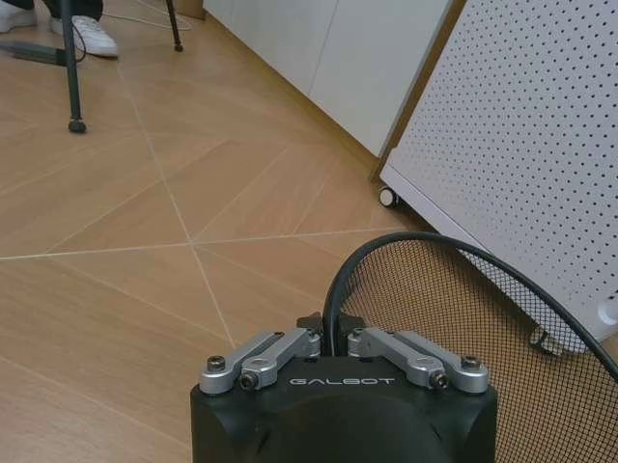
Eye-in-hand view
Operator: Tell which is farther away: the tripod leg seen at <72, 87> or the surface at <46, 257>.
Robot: the tripod leg seen at <72, 87>
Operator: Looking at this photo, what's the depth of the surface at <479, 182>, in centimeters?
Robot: 73.5 centimeters
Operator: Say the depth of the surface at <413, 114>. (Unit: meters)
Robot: 0.868 meters
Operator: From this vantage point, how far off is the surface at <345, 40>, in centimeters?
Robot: 106.8 centimeters
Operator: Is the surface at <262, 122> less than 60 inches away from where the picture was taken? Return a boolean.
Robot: true
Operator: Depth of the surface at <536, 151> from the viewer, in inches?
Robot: 25.3 inches
